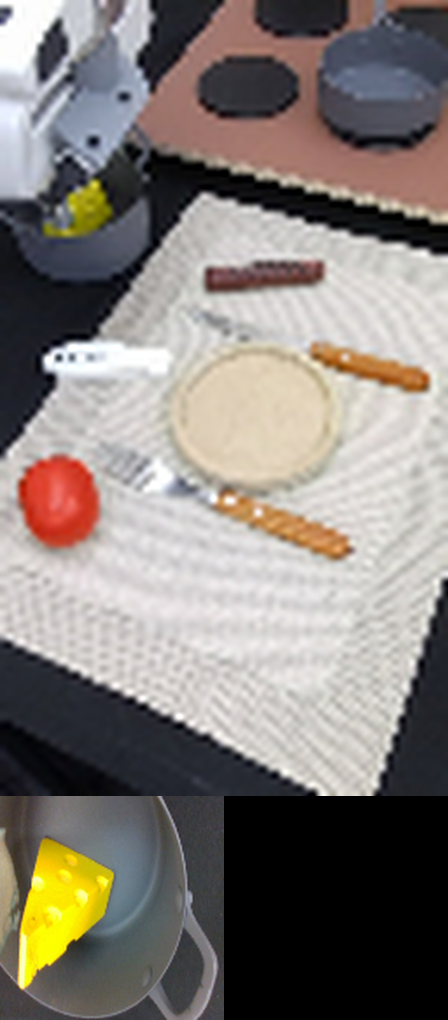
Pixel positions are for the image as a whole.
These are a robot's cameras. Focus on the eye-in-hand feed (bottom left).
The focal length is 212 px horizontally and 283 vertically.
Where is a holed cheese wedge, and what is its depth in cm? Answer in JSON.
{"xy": [62, 910], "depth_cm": 13.0}
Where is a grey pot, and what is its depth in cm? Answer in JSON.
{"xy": [153, 893], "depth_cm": 16.4}
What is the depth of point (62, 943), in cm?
14.2
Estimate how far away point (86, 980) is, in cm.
16.3
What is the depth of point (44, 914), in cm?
12.7
